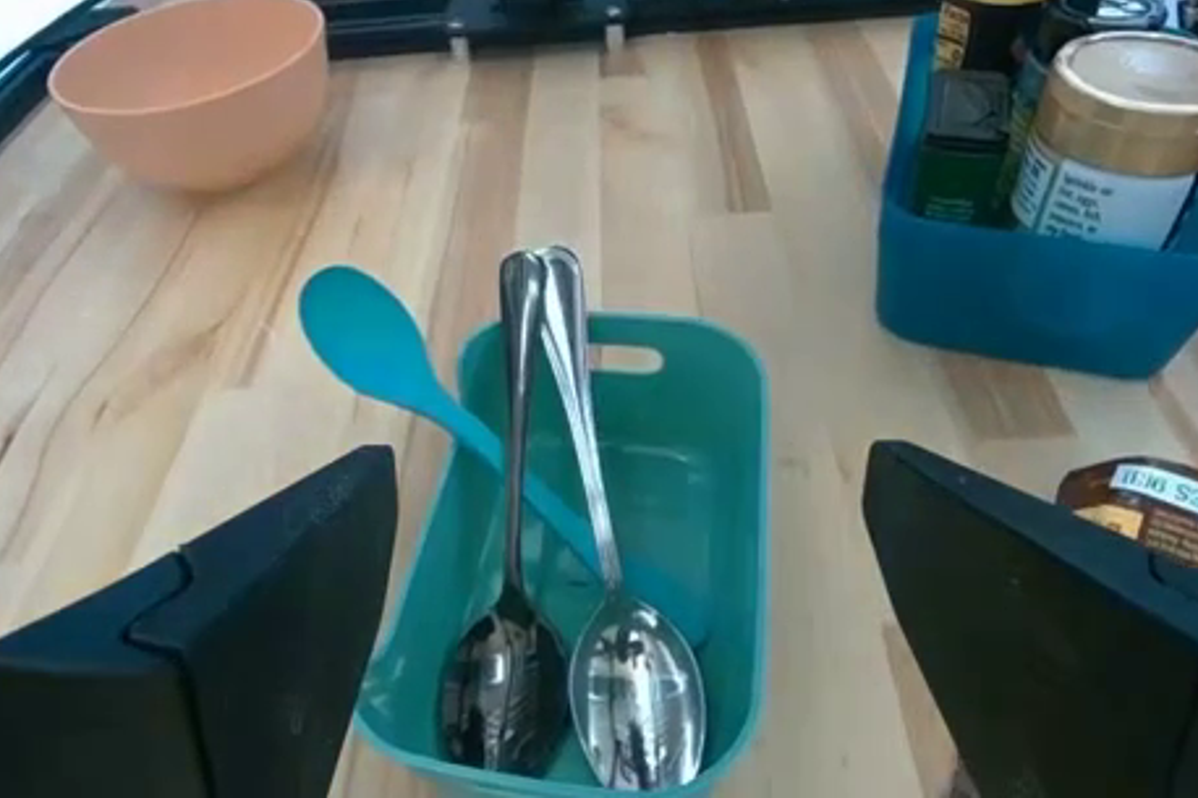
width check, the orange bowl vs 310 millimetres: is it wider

nope

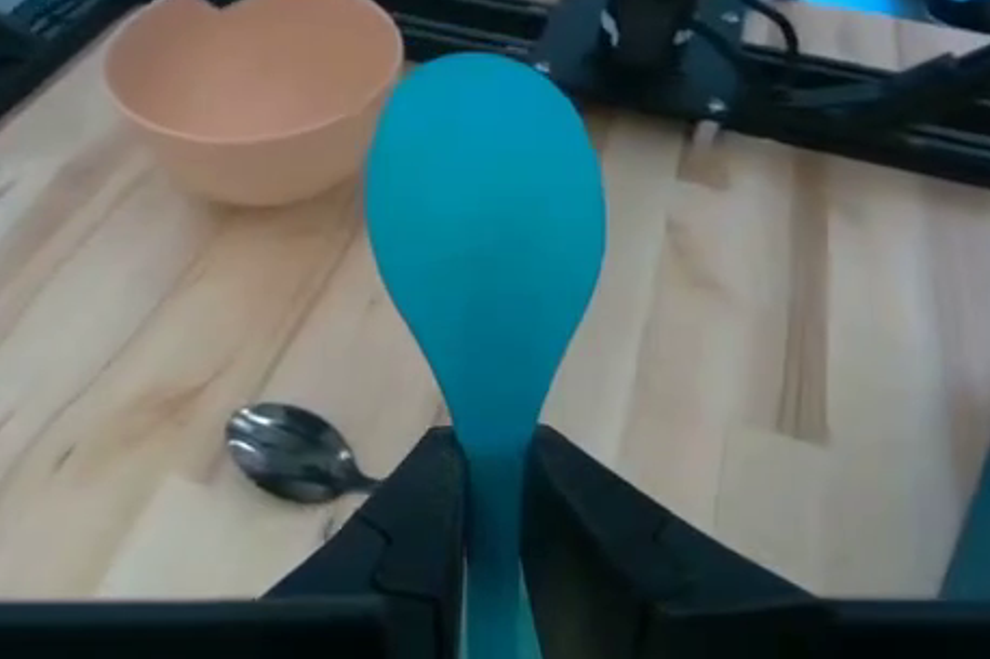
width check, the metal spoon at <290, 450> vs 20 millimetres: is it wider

yep

